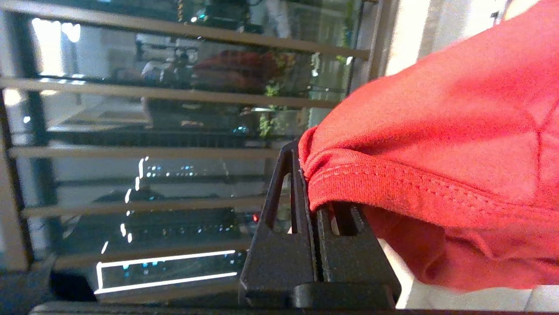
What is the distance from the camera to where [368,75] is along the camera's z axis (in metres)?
0.694

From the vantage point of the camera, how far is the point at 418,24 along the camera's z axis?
1.949 ft
